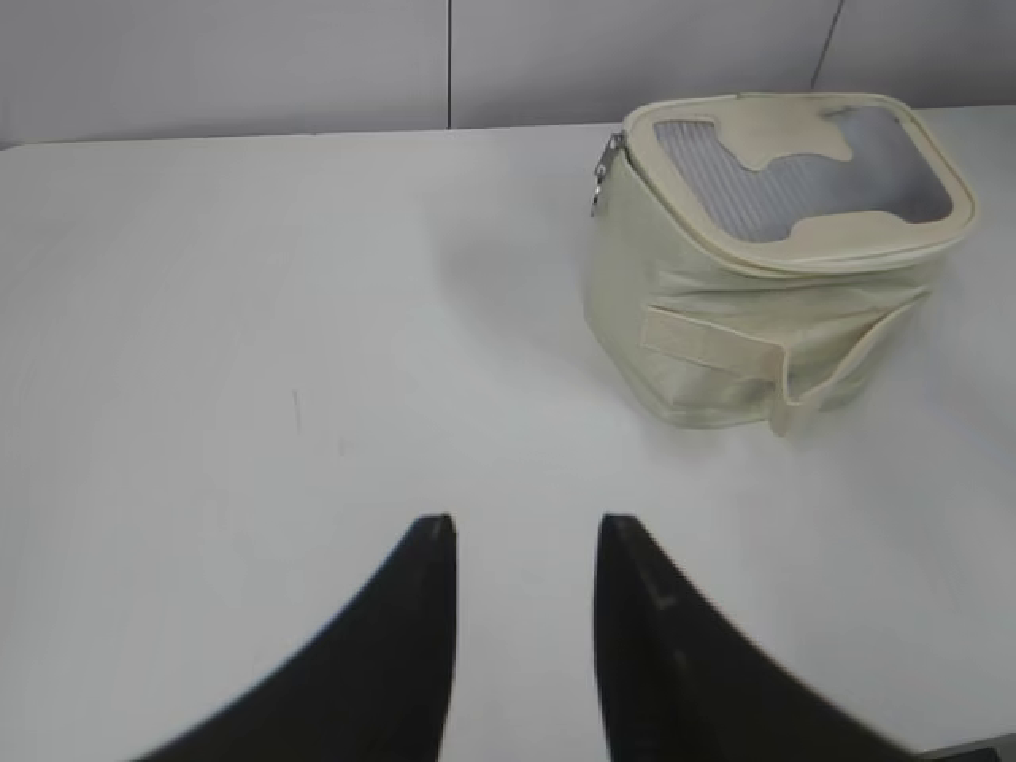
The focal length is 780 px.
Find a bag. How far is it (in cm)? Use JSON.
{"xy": [764, 272], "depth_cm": 38.3}
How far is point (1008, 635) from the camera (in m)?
0.384
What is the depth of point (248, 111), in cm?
68.9
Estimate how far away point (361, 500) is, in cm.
41.9
